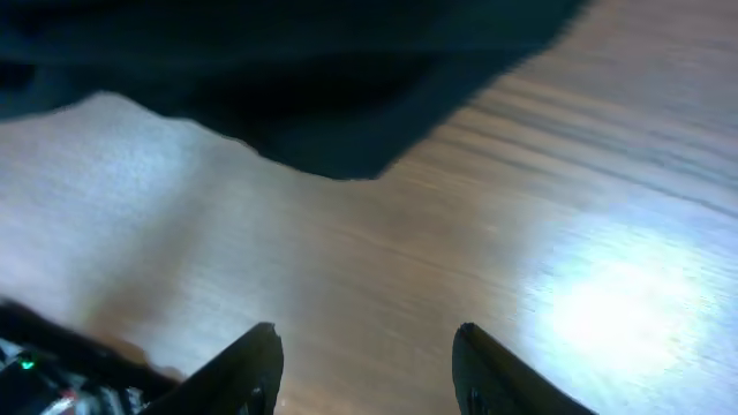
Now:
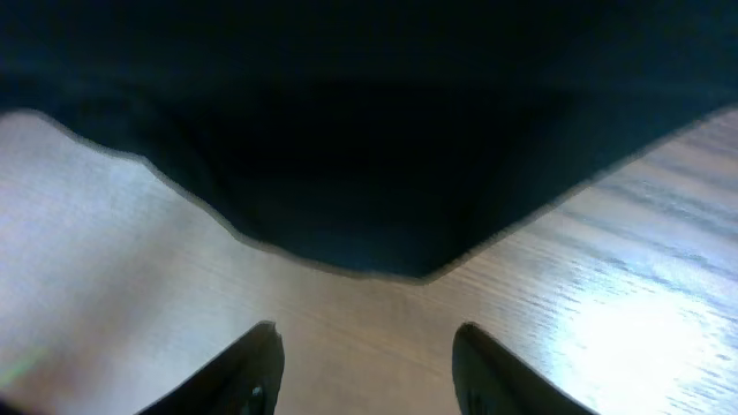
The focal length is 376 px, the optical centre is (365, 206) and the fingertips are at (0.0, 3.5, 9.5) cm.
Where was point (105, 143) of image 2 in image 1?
[163, 112]
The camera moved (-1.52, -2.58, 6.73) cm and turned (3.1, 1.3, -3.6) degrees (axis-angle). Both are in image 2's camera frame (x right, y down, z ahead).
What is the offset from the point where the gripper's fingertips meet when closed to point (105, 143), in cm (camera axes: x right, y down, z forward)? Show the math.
In image 1: (163, 112)
Lens distortion: small
With the camera's turn undone = (163, 112) rotated by (-3.1, -1.3, 3.6) degrees = (160, 120)
Disparity in x = 160 - 105 = 55 px
Pixels from centre = 160 - 365 = -205 px
Depth = (focal length * move right - pixels from centre * move ahead) / disparity = (376 * (-1.52) - (-205) * 6.73) / 55 = (-571.52 - (-1379.65)) / 55 = 808.13 / 55 = 14.7 cm
Right of the camera = (x - centre x) * depth / focal length = (105 - 365) * 14.7 / 376 = -10.2 cm
Down from the camera = (y - centre y) * depth / focal length = (143 - 206) * 14.7 / 376 = -2.5 cm
Offset = (right, down, depth) - fingertips = (-10.2, -2.5, 14.7) - (0.0, 3.5, 9.5) = (-10.2, -6.0, 5.2) cm
Between the fingers? no
